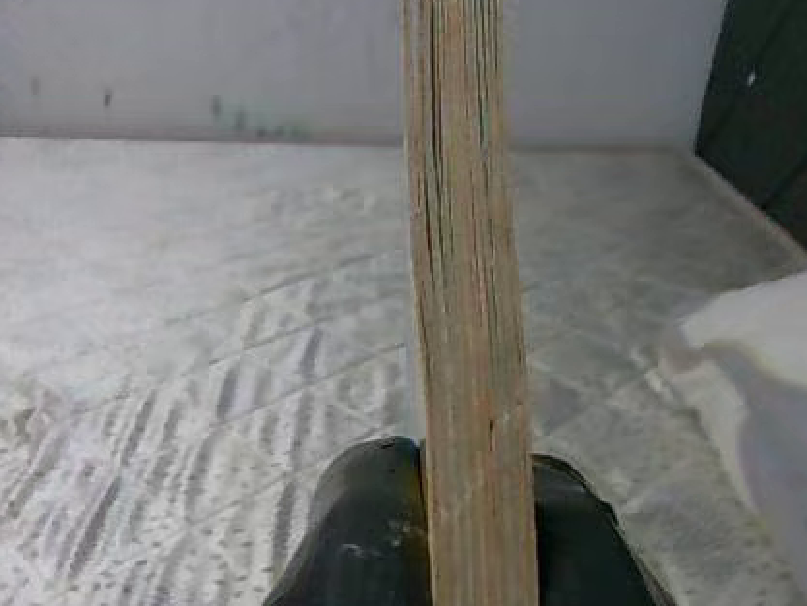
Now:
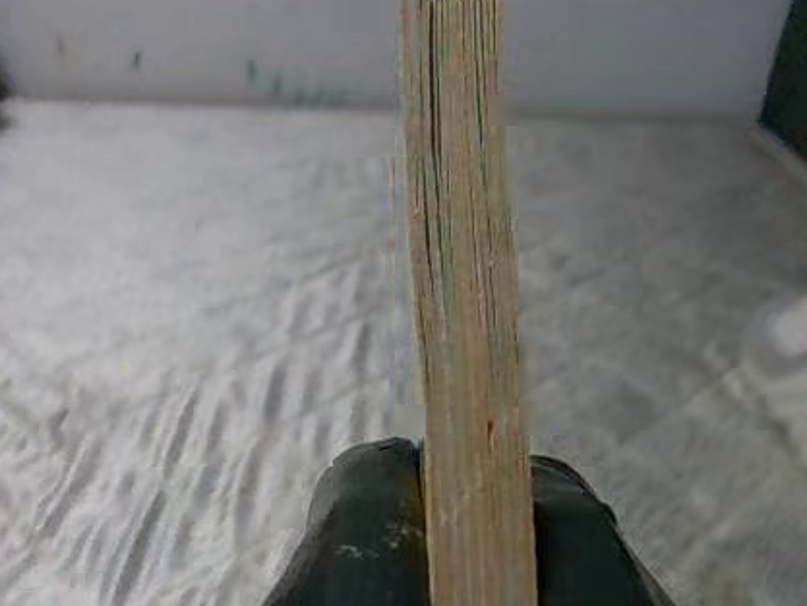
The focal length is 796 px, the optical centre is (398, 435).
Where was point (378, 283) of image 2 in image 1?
[329, 296]
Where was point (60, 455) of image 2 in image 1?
[25, 449]
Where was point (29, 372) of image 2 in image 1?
out of view
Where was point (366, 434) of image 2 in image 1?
[311, 427]
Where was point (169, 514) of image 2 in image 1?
[124, 496]
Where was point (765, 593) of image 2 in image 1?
[669, 557]
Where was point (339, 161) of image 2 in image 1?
[298, 189]
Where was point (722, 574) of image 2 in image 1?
[631, 541]
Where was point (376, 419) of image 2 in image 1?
[320, 413]
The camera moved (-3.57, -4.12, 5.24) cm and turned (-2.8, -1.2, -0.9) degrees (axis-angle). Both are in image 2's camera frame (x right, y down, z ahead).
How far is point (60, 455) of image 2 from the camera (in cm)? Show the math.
In image 1: (25, 449)
Lens distortion: small
With the camera's turn undone = (25, 449) rotated by (2.8, 1.2, 0.9) degrees = (45, 404)
Shift in y = 404 − 455 = -51 px
Pixels from centre = 404 − 435 = -31 px
Depth = (focal length × move down − pixels from centre × move ahead) / shift = (796 × (-4.12) − (-31) × 5.24) / (-51) = (-3279.52 − (-162.44)) / (-51) = -3117.08 / (-51) = 61.1 cm
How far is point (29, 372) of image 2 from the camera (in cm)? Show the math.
In image 1: out of view, so can't triangulate
Depth by eye ≈ 69.6 cm
